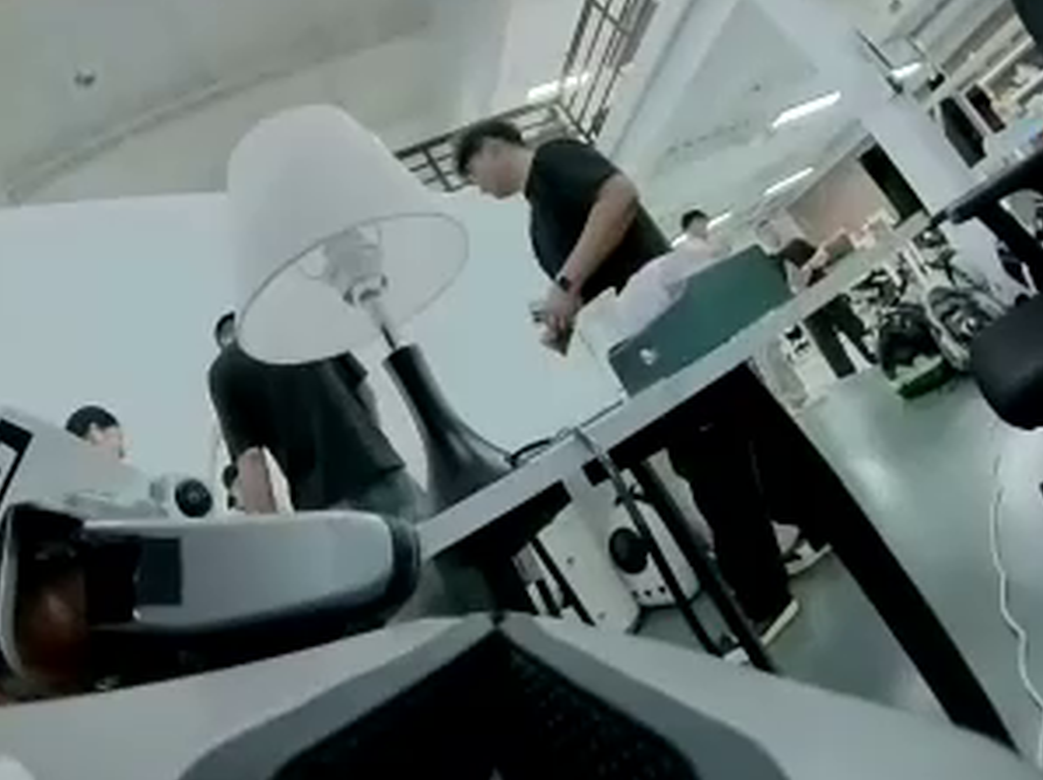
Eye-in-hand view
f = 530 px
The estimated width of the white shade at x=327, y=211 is 0.18 m.
